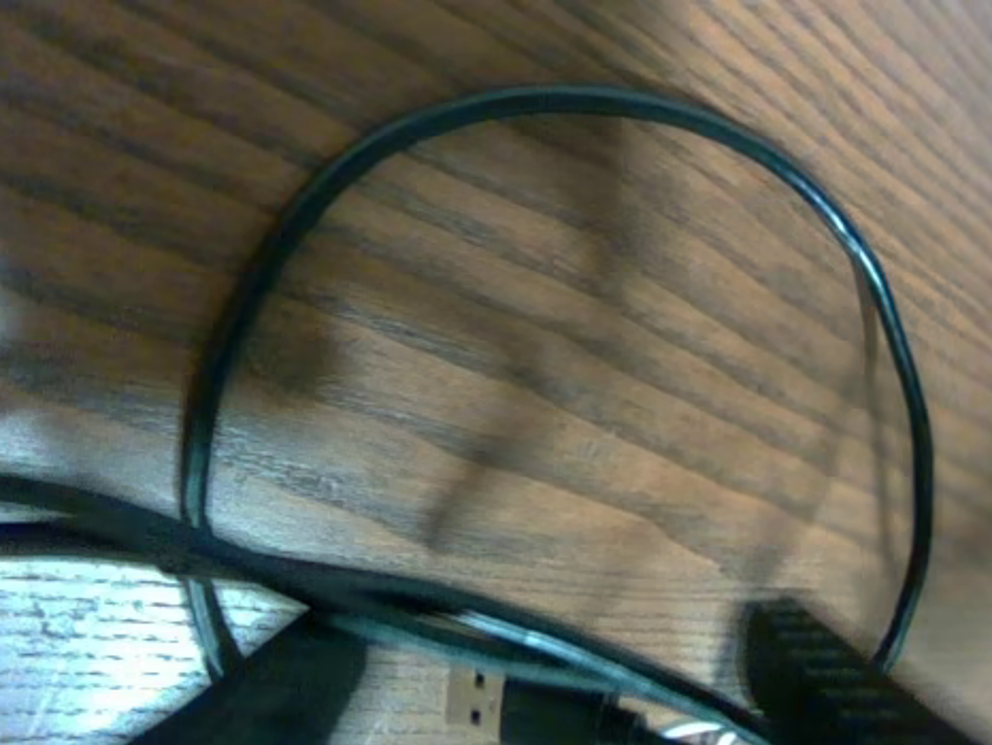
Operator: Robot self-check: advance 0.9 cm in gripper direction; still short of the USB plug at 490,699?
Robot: Yes
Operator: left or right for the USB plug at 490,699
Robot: I'm going with left.
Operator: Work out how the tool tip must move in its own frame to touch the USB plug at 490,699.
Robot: It's 1.2 cm left, 3.8 cm down and 1.9 cm forward in the gripper's frame.
